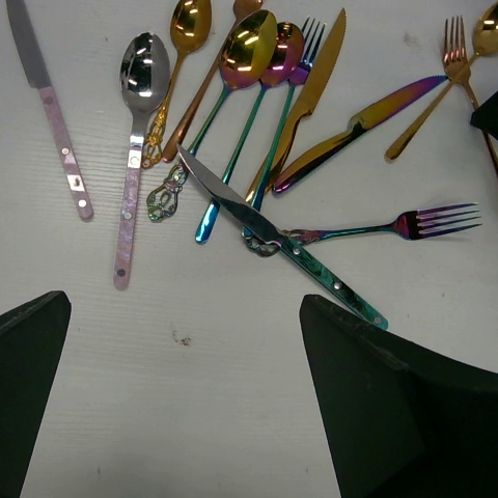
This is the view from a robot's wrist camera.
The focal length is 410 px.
Query: If you had to point to where the gold knife located at (324, 64) is, would you point right or left of centre?
Options: left | right
Result: right
Query: Nudge the gold knife located at (324, 64) a little rightward in the picture: are the gold spoon located at (190, 33) and the gold knife located at (324, 64) then closer together or further apart?
Options: further apart | closer together
Result: further apart
Query: If you swept your eyes up from the bottom edge of the picture, which of the gold spoon located at (190, 33) or the blue-green knife located at (220, 191) would you come to first?
Options: the blue-green knife | the gold spoon
Result: the blue-green knife
Query: Turned a quarter turn clockwise, would the blue-green knife located at (220, 191) sit above the silver spoon located at (144, 70) in the picture?
Options: no | yes
Result: no
Query: Is this statement false or true: the blue-green knife located at (220, 191) is not to the left of the silver spoon located at (144, 70)?
Options: true | false
Result: true
Query: If this image were a map with north pointing up, which of the blue-green knife located at (220, 191) or the gold knife located at (324, 64) would lie further north?
Options: the blue-green knife | the gold knife
Result: the gold knife
